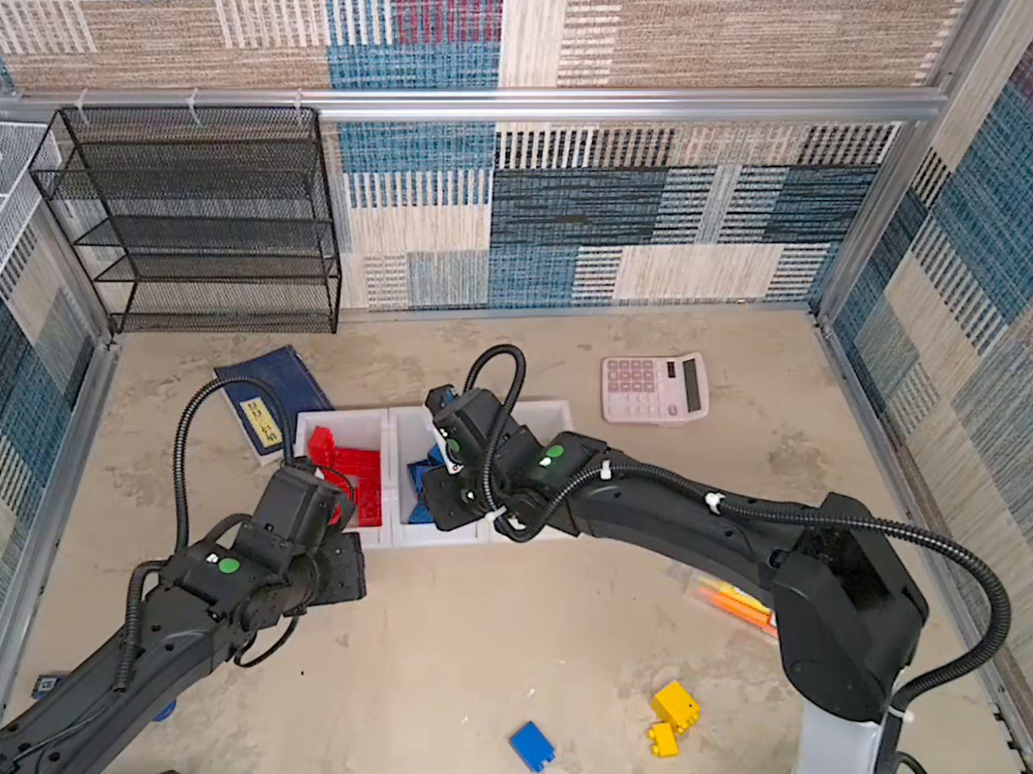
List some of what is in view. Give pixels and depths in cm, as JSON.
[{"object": "yellow lego large brick", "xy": [681, 710], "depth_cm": 81.5}, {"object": "black wire shelf rack", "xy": [184, 218], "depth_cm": 111.4}]
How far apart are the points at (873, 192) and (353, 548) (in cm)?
88.9
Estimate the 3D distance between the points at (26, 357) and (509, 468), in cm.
74.0
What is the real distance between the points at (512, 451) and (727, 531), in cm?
21.4
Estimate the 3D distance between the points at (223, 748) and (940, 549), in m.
0.718
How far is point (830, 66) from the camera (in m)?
0.950
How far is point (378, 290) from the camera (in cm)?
122.7
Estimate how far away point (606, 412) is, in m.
1.092
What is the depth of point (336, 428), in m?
1.015
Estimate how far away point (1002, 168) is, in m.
0.876
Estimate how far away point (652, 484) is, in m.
0.586
